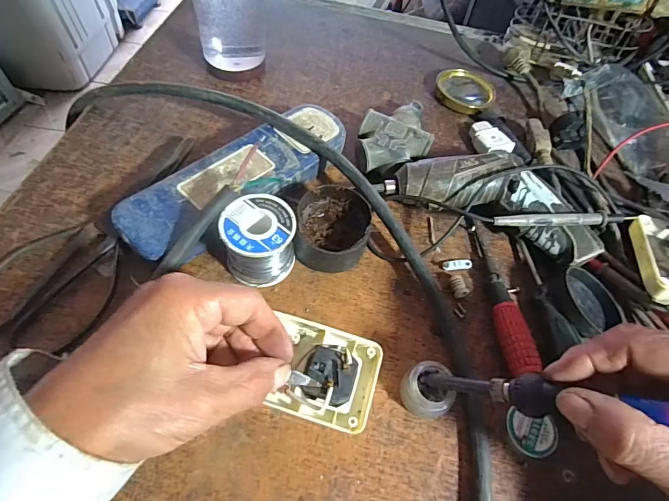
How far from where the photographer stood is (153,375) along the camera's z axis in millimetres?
192

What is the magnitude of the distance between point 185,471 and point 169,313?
112 millimetres

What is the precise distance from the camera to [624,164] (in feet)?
1.371

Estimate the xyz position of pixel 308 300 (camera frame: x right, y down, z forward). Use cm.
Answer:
(-2.0, 3.7, 31.1)

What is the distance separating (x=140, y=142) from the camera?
375 mm

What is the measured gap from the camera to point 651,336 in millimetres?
192

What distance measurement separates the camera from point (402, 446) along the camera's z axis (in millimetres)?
265

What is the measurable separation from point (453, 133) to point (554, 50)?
0.725 ft

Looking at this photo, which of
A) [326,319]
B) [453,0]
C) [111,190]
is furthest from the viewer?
[453,0]

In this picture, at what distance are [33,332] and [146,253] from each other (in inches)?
3.49

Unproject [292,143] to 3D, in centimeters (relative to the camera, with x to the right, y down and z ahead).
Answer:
(-3.7, -9.3, 34.8)

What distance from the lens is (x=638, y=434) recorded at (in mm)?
174

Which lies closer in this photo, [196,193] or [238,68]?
[196,193]

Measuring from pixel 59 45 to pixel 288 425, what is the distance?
1686mm

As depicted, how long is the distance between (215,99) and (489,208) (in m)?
0.262

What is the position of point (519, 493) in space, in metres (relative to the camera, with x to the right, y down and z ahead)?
(0.116, 0.152, 0.257)

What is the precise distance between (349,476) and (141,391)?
13.8cm

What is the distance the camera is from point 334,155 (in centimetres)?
33.7

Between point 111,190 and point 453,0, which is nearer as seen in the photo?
point 111,190

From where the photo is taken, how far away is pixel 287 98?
42.6cm

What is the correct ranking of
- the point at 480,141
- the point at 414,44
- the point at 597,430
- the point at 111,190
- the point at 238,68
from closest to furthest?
the point at 597,430
the point at 111,190
the point at 480,141
the point at 238,68
the point at 414,44

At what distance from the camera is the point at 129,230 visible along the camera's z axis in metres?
0.290

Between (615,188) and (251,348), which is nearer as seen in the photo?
(251,348)
